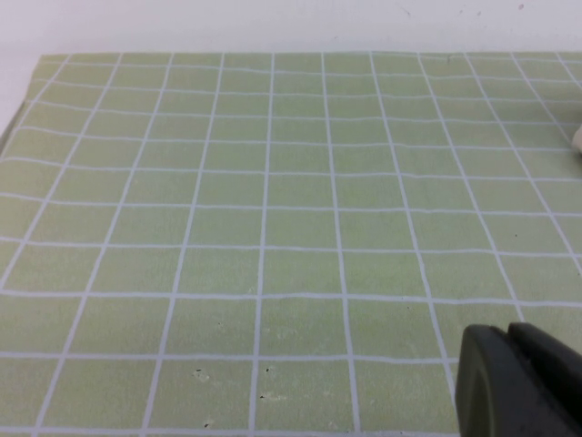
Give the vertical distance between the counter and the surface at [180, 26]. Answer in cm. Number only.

2.5

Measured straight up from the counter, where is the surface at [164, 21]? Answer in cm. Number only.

2.9

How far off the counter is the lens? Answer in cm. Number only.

24.8

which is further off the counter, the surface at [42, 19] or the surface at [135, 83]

surface at [42, 19]

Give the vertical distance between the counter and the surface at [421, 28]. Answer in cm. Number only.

2.2

